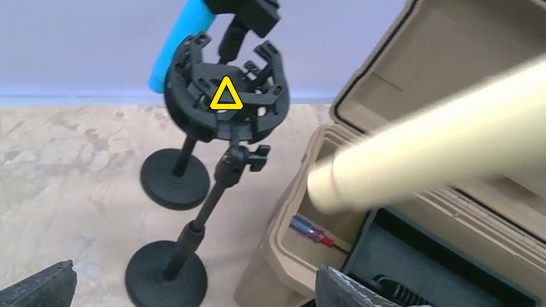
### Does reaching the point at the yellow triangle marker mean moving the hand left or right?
right

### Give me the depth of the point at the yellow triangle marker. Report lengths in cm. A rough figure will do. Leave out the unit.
30

